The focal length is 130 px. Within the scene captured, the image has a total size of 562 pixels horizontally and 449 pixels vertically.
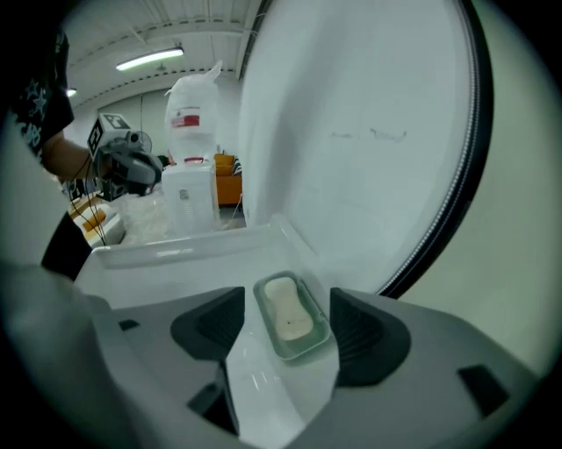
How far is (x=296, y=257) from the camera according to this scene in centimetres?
24.3

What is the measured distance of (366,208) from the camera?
0.135 metres

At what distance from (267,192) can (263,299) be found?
0.417 m

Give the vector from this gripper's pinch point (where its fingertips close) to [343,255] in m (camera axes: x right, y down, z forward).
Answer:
(0.091, -0.007, 0.067)

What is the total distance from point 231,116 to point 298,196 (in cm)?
276.1

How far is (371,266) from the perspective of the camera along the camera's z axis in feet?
0.438

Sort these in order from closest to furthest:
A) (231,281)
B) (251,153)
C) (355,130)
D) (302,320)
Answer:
(355,130) < (302,320) < (231,281) < (251,153)

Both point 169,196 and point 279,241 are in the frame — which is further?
point 169,196

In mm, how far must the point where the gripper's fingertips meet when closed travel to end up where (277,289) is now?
103

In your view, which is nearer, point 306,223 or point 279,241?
point 306,223

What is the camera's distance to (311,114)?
0.201 meters

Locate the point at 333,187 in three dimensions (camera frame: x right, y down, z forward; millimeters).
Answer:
(72, -52, 183)

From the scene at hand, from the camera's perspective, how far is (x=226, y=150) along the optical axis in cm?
233.5

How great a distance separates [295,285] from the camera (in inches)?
7.84

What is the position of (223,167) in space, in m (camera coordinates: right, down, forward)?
(-0.783, -0.716, 1.571)

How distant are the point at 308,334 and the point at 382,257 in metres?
0.134

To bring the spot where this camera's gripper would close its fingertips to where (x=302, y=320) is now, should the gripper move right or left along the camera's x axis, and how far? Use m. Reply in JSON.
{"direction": "right", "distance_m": 0.033}

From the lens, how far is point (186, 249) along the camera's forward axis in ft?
0.807

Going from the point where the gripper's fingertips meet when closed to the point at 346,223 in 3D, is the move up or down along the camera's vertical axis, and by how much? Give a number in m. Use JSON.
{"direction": "up", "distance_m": 0.052}

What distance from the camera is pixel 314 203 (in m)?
0.230

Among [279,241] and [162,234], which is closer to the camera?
[279,241]

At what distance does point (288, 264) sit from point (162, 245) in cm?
28.3

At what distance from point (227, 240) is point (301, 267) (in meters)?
0.173

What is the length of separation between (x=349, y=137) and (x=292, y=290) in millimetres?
230

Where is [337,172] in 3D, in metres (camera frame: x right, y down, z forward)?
(0.075, -0.070, 0.170)

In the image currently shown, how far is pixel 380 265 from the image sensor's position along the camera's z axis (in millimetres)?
122

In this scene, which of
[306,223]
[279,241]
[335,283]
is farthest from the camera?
[279,241]
